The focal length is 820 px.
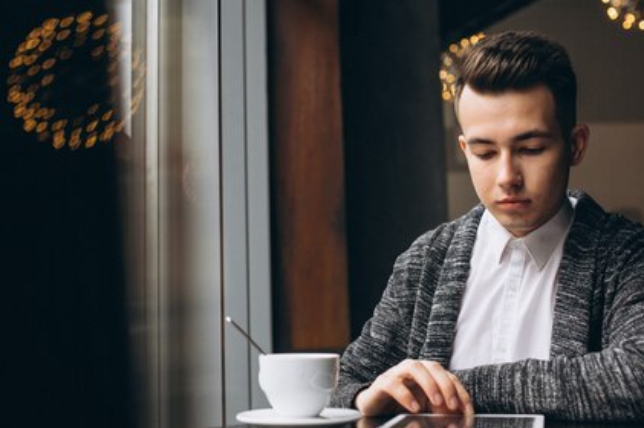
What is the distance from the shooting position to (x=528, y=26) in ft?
25.0

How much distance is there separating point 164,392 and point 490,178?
2.23 feet

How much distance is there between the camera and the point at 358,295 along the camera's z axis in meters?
4.27

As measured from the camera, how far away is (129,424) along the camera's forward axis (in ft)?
1.35

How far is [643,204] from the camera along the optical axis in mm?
7586

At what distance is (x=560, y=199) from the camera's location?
59.4 inches

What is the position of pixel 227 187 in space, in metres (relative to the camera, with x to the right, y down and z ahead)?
(-0.34, -0.10, 3.00)

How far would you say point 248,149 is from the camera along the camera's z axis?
128 inches

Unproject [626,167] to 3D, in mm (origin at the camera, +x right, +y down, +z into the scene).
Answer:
(2850, -437, 7669)

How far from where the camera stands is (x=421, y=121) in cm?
446

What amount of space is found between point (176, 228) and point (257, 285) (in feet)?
6.55

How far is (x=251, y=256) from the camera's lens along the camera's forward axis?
323 centimetres

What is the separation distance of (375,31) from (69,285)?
429 cm

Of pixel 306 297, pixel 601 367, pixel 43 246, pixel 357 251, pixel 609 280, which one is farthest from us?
pixel 357 251

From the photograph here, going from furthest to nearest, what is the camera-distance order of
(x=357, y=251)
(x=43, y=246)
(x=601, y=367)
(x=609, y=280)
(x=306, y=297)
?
1. (x=357, y=251)
2. (x=306, y=297)
3. (x=609, y=280)
4. (x=601, y=367)
5. (x=43, y=246)

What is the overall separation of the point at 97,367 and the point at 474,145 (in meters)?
1.13

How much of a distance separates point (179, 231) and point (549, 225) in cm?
70

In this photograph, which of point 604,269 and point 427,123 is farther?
point 427,123

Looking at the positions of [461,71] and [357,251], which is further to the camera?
[357,251]

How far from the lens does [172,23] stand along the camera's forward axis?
1343 mm

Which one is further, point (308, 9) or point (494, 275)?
point (308, 9)

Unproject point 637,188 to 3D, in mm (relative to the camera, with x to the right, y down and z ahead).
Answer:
(2927, -235, 7619)

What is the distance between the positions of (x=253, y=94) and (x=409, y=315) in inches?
70.5
